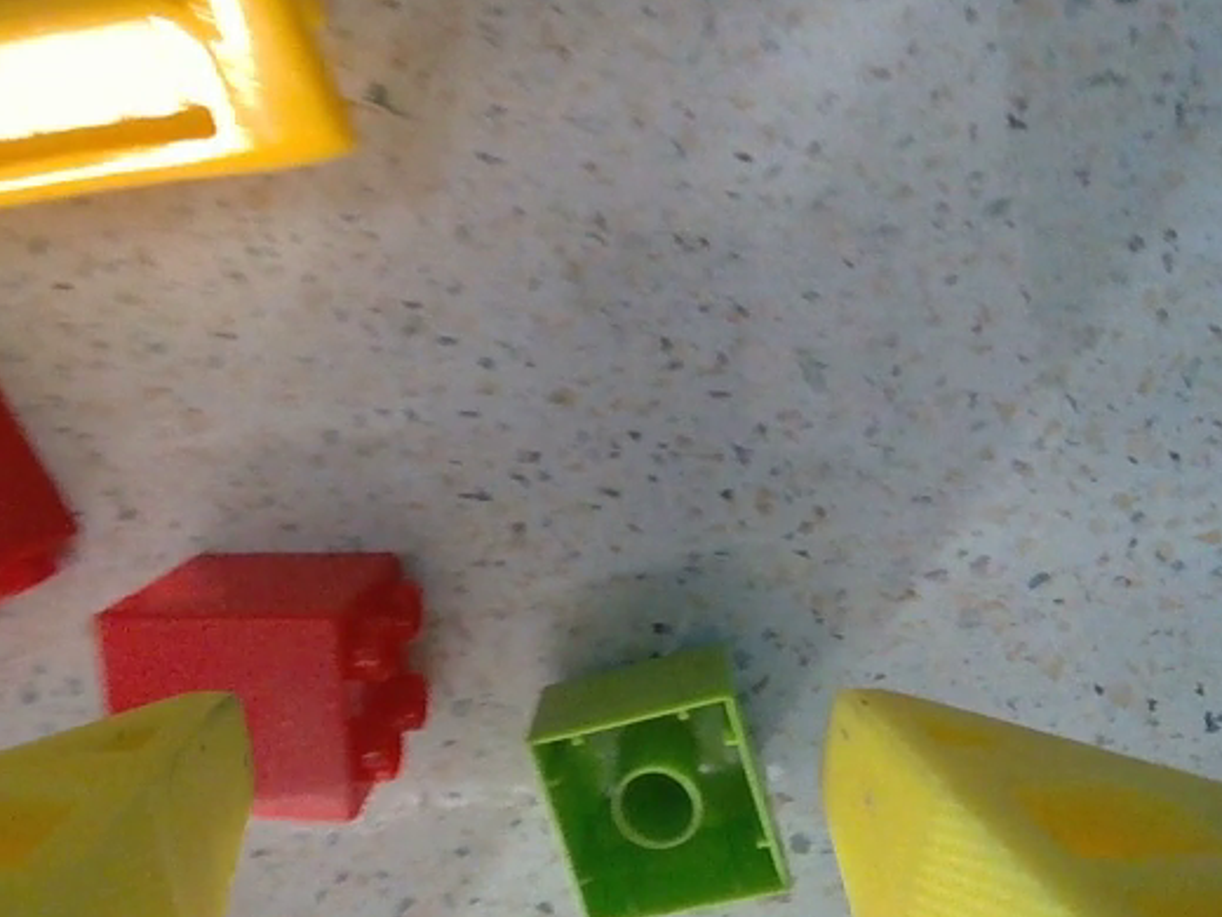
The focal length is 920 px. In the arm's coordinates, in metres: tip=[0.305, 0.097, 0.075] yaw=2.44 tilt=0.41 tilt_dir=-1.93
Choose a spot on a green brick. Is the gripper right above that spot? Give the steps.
Green brick: at (645, 758)
Where the gripper would land: (587, 574)
Error right in the picture ~ 0.010 m
Error up in the picture ~ -0.023 m
Picture right, in the arm's axes = (cos(yaw), sin(yaw)) = (cos(2.44), sin(2.44)) = (-0.764, 0.645)
Picture up, in the arm's axes = (-sin(yaw), cos(yaw)) = (-0.645, -0.764)
Move = error right * picture right + error up * picture up = 0.010 * (-0.764, 0.645) + (-0.023) * (-0.645, -0.764) = (0.007, 0.024) m
Target = tip + move = (0.305, 0.097) + (0.007, 0.024) = (0.312, 0.121) m
Length of the move = sqrt(0.007**2 + 0.024**2) = 0.025 m
Lined up (within 0.02 m)? 0.025 >= 0.02, so no
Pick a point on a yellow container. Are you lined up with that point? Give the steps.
Yellow container: at (17, 12)
Where the gripper would land: (587, 574)
Error right in the picture ~ -0.067 m
Error up in the picture ~ 0.082 m
Picture right, in the arm's axes = (cos(yaw), sin(yaw)) = (cos(2.44), sin(2.44)) = (-0.764, 0.645)
Picture up, in the arm's axes = (-sin(yaw), cos(yaw)) = (-0.645, -0.764)
Move = error right * picture right + error up * picture up = -0.067 * (-0.764, 0.645) + 0.082 * (-0.645, -0.764) = (-0.002, -0.106) m
Target = tip + move = (0.305, 0.097) + (-0.002, -0.106) = (0.303, -0.009) m
Length of the move = sqrt((-0.002)**2 + (-0.106)**2) = 0.106 m
Lined up (within 0.02 m)? 0.106 >= 0.02, so no
